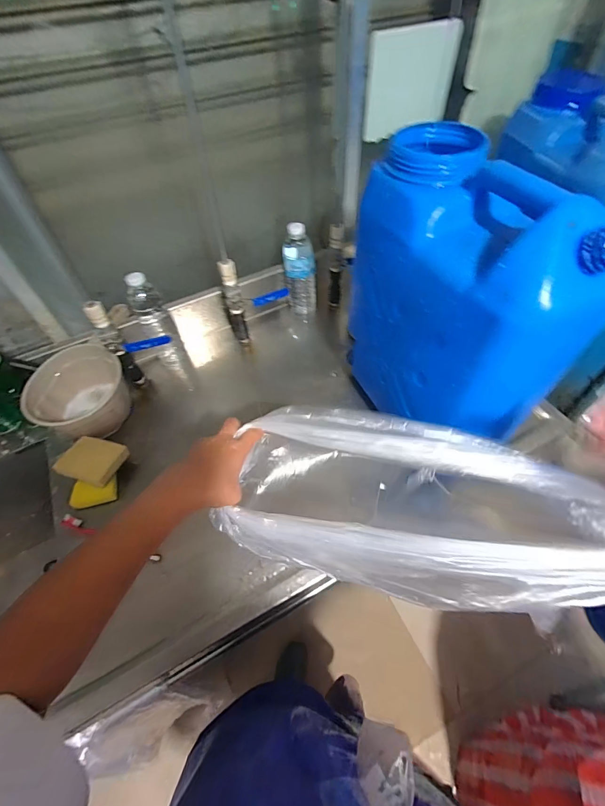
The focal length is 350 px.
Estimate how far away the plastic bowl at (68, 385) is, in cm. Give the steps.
Edge pixels: (20, 398), (131, 398)
True size: about 22.1 cm
Size in the image = 131 - 20 = 111 px
Depth = focal length * true size / size in the image = 350 * 22.1 / 111 = 69.7 cm
